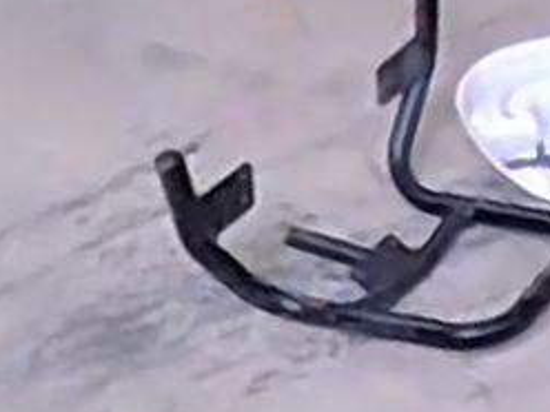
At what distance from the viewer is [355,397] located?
108.7cm

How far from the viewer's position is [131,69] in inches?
56.26

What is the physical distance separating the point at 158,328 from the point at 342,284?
0.131 m

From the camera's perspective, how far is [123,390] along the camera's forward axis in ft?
3.568

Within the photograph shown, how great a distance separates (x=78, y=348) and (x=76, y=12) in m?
0.468

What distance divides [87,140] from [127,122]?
0.047m

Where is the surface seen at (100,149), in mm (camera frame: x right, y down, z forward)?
(-134, -44, 1327)

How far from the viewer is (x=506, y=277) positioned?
3.783 ft

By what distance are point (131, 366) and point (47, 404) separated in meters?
0.060

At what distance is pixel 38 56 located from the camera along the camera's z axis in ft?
4.734

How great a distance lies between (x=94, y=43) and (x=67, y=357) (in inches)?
16.62

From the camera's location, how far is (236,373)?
1104mm

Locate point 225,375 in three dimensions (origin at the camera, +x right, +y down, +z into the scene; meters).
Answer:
(-0.031, 0.110, 1.099)

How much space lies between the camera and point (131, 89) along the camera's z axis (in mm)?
1402

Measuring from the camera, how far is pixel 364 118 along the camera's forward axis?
4.448 ft

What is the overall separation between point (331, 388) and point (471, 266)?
15.1cm

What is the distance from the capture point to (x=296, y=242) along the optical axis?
1.196m

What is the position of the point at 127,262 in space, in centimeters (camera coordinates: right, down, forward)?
(-10.3, 4.0, 120.9)
